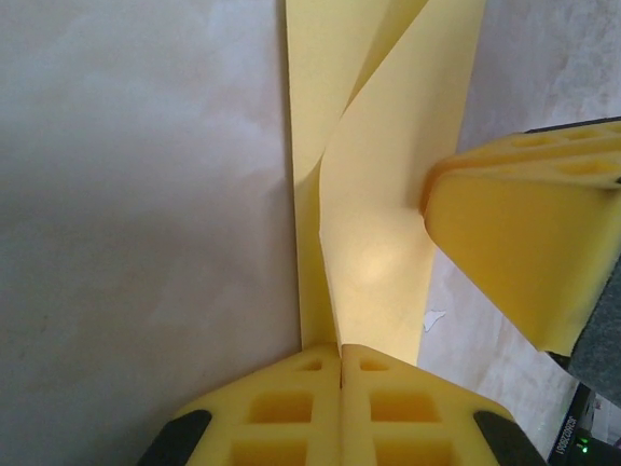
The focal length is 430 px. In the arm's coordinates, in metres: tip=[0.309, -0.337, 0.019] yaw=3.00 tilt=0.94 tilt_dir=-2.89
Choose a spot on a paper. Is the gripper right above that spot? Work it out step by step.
Paper: pixel (384, 23)
Going straight down, the gripper lands at: (322, 358)
Offset right in the image ≈ 0.017 m
Offset up in the image ≈ 0.076 m
Image right, in the arm's axes = (cos(yaw), sin(yaw)) = (cos(3.00), sin(3.00)) = (-0.990, 0.141)
Image up, in the arm's axes = (-sin(yaw), cos(yaw)) = (-0.141, -0.990)
Move = offset right · image right + offset up · image up = 0.017 · (-0.990, 0.141) + 0.076 · (-0.141, -0.990) = (-0.028, -0.073) m
Target = tip + move = (0.309, -0.337) + (-0.028, -0.073) = (0.281, -0.410) m
Length of the move = √((-0.028)² + (-0.073)²) = 0.078 m
Lined up (within 0.02 m)? 0.078 ≥ 0.02, so no
